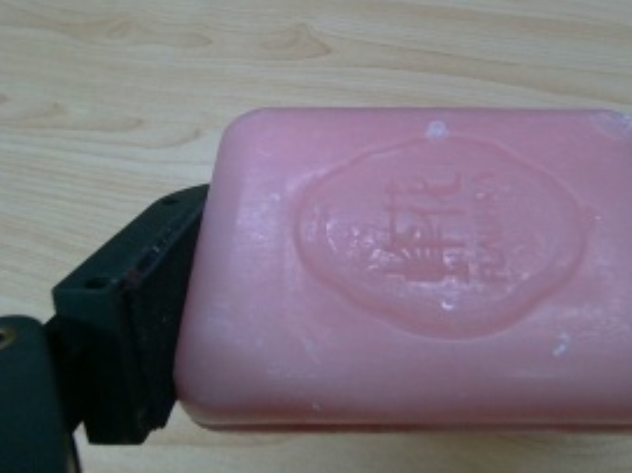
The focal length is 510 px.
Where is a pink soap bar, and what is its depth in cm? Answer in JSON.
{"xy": [441, 285], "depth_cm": 7.1}
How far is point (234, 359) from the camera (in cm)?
6.7
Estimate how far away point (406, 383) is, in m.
0.066
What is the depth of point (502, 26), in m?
0.258
